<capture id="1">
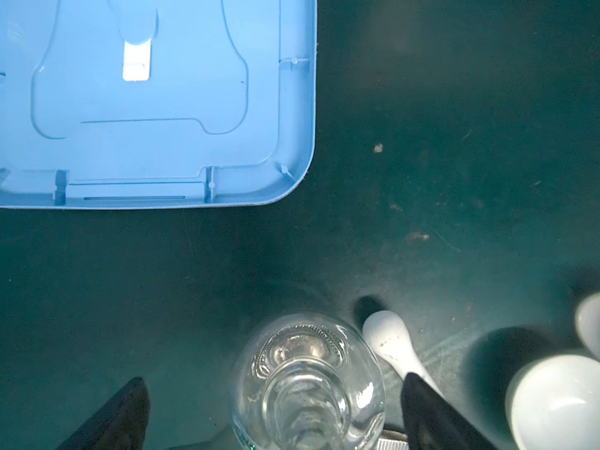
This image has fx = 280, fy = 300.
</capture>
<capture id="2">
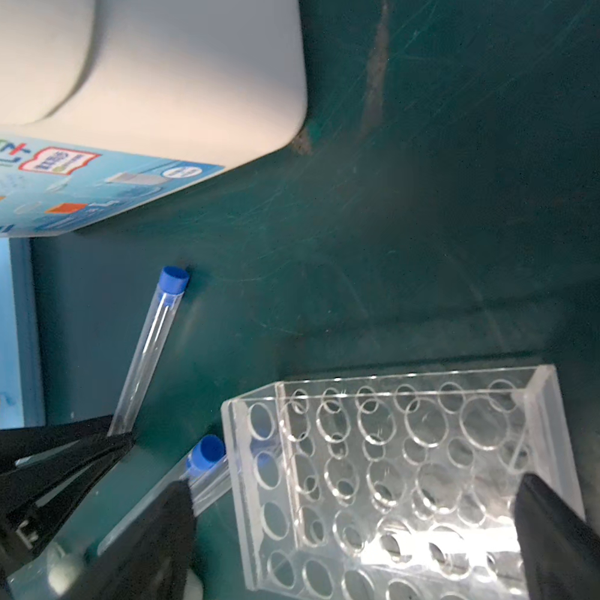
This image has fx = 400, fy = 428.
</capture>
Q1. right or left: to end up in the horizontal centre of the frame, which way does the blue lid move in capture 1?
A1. Right

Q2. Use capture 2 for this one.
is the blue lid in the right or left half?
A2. Left

